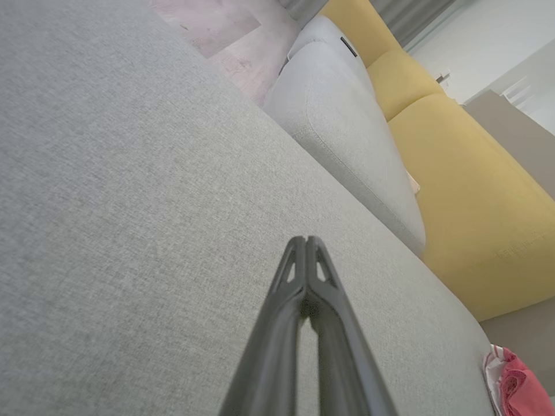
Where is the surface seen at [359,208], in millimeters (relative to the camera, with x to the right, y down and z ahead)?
(130, 0, 439)

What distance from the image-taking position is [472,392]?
0.343 m

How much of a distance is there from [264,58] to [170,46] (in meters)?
1.597

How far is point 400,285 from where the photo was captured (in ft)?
1.178

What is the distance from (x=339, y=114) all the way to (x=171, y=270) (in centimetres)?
67.5

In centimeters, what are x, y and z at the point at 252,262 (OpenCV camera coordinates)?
(-1.8, 4.0, 21.0)

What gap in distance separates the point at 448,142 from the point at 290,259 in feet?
4.109

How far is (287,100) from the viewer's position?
0.773 m

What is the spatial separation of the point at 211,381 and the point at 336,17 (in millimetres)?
3026

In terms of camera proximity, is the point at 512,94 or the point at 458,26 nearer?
the point at 512,94

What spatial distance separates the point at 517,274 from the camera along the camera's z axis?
2.269ft

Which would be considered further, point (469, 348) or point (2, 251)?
point (469, 348)

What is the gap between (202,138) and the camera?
25.1 centimetres

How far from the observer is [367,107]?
3.526 ft

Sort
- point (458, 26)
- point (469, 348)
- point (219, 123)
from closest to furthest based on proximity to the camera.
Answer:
point (219, 123) < point (469, 348) < point (458, 26)

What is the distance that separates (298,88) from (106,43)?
644 mm

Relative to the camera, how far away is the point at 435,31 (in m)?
2.765

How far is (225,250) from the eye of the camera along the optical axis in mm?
200

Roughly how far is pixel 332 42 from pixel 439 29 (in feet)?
6.387

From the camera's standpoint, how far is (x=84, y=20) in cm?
24.3

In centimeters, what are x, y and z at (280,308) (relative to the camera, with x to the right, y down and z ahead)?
(0.1, 2.6, 7.1)

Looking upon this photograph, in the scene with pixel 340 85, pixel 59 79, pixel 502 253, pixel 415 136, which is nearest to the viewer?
pixel 59 79

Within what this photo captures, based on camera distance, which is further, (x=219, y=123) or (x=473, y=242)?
(x=473, y=242)
